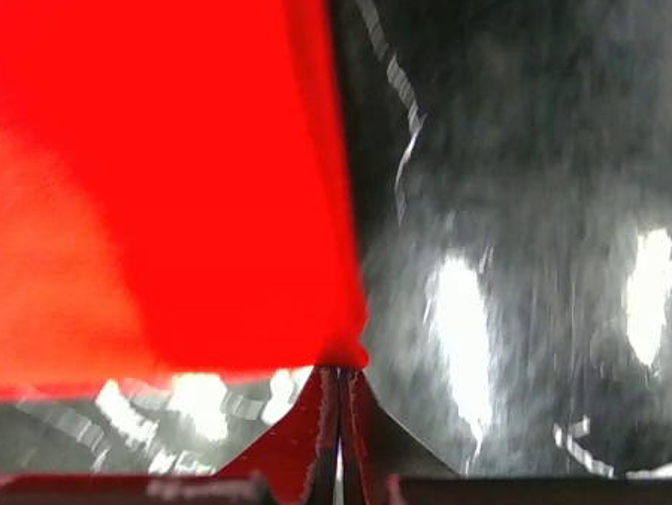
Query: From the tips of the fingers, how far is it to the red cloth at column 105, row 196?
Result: About 7.0 centimetres.
